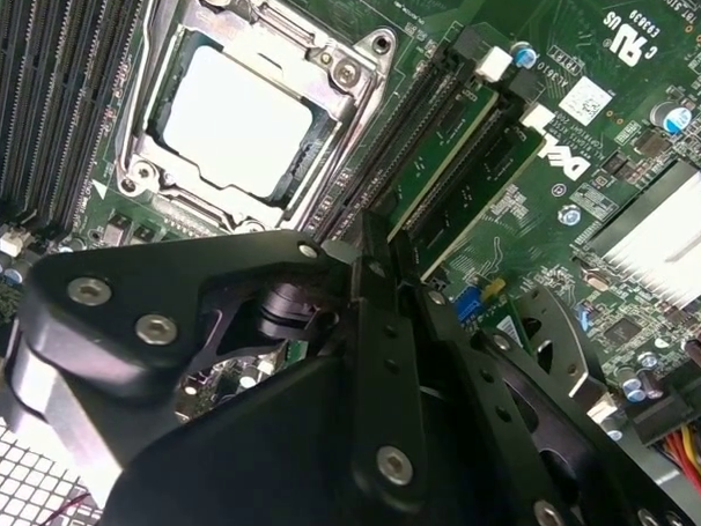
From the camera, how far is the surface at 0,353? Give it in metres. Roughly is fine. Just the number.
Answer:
0.20
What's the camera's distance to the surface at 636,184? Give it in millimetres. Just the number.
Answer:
165
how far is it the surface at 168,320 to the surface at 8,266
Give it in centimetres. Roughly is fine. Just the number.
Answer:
17
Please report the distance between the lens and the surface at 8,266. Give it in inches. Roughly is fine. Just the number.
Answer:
8
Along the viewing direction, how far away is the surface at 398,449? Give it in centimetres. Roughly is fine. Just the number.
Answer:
7
